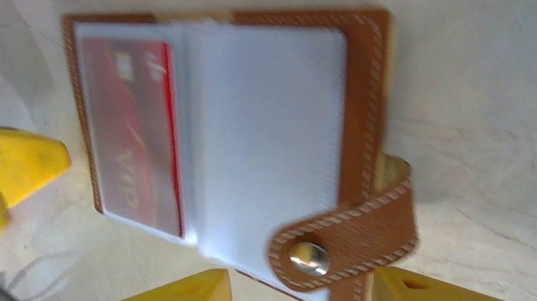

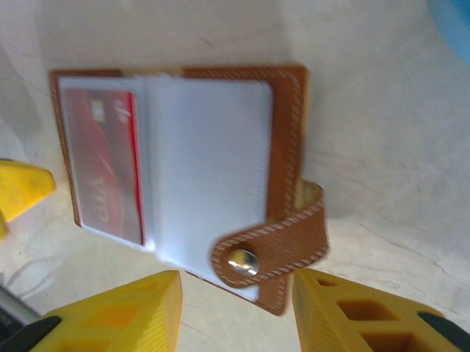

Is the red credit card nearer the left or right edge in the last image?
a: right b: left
b
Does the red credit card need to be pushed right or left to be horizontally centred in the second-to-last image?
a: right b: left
a
